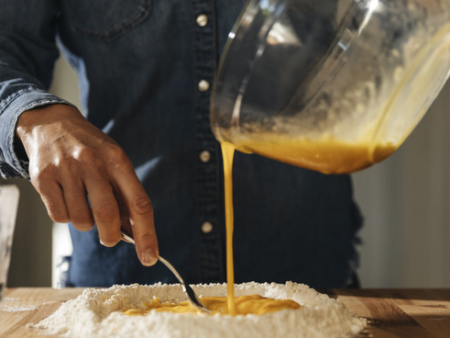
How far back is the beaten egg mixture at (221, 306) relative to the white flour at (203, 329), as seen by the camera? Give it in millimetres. 135 mm
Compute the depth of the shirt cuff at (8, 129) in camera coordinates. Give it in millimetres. 1047 mm
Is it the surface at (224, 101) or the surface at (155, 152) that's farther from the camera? the surface at (155, 152)
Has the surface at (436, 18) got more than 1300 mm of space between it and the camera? no
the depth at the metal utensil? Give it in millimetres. 1019 mm
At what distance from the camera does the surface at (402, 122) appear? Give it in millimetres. 950 mm
